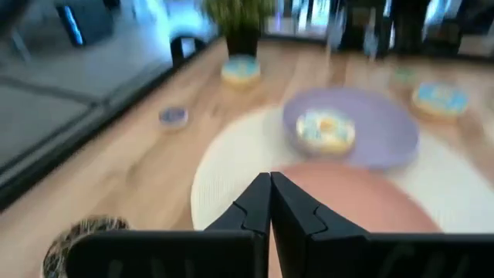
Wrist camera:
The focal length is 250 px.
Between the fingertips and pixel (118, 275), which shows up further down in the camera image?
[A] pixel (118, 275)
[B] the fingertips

[A] pixel (118, 275)

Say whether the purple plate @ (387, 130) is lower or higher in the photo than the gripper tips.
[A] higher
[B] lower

[A] higher

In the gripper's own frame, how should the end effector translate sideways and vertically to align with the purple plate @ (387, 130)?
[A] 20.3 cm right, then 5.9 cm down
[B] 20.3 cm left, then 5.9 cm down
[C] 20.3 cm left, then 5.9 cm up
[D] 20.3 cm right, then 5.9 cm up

[A] 20.3 cm right, then 5.9 cm down

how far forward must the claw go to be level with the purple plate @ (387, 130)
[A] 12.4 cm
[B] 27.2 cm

[B] 27.2 cm

